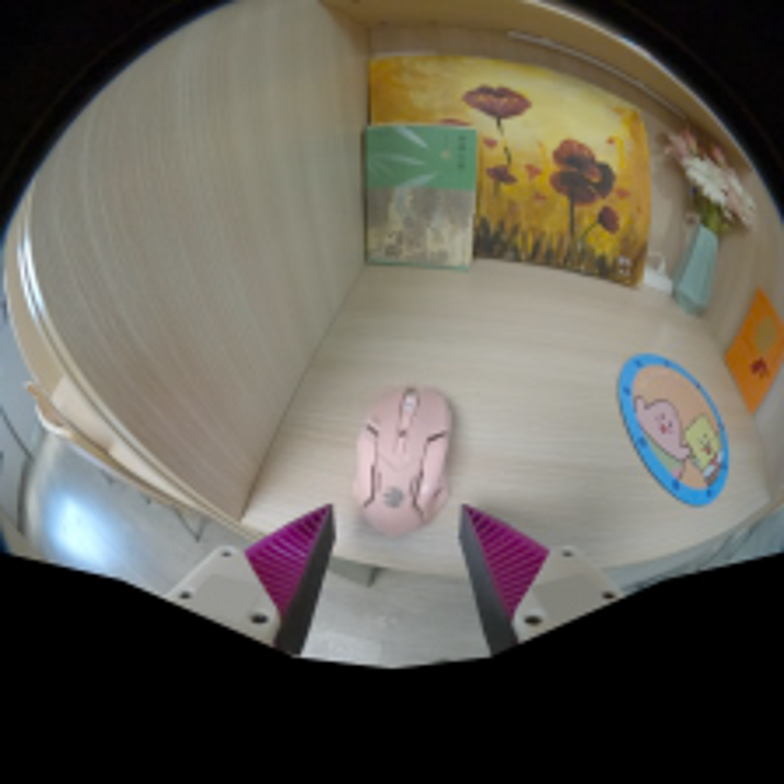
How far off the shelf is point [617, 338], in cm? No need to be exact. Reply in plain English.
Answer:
Relative to the shelf, the height of point [617, 338] is 0 cm.
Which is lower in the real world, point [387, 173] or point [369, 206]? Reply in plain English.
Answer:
The one that's lower is point [369, 206].
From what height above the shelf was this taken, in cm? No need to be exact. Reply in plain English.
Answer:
The lens's height over the shelf is 22 cm.
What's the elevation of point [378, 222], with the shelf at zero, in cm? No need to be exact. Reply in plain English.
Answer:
Measured up from the shelf, point [378, 222] is at 7 cm.
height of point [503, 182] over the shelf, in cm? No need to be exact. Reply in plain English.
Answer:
Point [503, 182] is 14 cm above the shelf.
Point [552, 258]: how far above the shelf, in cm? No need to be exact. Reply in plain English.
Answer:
Relative to the shelf, the height of point [552, 258] is 2 cm.
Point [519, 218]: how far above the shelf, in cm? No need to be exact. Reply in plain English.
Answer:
Point [519, 218] is 8 cm above the shelf.
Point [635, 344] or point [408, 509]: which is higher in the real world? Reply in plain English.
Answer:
The one that's higher is point [408, 509].
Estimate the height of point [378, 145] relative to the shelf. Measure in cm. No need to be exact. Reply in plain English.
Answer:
Relative to the shelf, the height of point [378, 145] is 20 cm.
